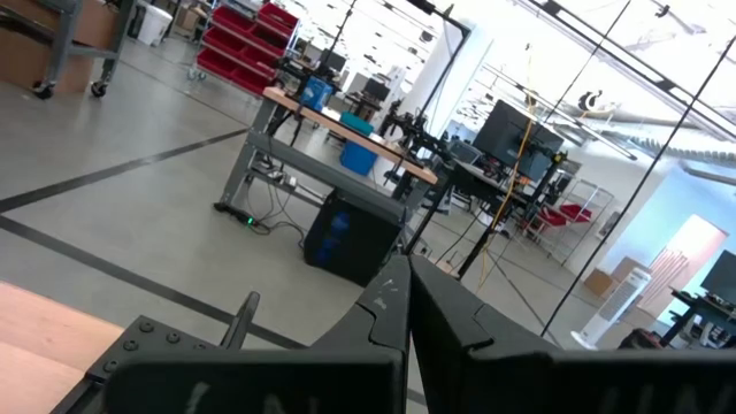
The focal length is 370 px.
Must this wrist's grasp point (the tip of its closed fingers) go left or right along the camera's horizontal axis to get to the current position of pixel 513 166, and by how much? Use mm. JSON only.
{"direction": "right", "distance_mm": 955}

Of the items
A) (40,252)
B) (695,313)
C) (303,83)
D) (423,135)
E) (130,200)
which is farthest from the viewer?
(695,313)

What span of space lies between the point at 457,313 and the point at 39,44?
3.237m

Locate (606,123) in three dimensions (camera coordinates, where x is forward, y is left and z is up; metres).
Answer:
(4.867, -3.104, 1.148)

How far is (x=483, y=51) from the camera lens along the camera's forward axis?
2836 mm

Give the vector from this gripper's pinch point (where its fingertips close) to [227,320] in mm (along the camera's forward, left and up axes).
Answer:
(1453, 616, -442)

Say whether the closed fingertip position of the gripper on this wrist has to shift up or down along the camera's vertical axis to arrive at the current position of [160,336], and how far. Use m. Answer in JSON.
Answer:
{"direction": "down", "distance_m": 0.075}

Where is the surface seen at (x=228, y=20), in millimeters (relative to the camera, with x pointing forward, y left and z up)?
(4624, 1785, 2384)

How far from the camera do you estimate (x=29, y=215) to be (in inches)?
59.95

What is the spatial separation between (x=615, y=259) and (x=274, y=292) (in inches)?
196.97

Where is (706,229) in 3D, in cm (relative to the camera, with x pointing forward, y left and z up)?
(456.2, -415.4, -23.1)

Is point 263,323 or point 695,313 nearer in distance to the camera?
point 263,323

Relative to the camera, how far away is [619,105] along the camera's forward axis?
4689 mm

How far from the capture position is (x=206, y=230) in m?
2.085

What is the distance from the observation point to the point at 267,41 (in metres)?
4.635

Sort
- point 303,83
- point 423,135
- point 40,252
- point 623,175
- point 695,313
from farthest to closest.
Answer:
point 623,175
point 695,313
point 423,135
point 303,83
point 40,252

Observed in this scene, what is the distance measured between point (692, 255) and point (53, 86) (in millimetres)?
6658

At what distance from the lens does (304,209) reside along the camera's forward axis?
299.9 centimetres

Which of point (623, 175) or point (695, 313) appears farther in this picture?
point (623, 175)

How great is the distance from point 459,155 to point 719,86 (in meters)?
2.811

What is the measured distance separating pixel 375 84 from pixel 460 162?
45.32 inches

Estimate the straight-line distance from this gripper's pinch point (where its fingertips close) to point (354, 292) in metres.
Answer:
2.219

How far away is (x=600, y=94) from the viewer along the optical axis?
15.522 feet

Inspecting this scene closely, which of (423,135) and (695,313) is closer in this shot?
(423,135)

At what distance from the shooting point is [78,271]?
4.595 feet

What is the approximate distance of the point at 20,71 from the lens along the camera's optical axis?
235.2cm

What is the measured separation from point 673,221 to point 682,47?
94.18 inches
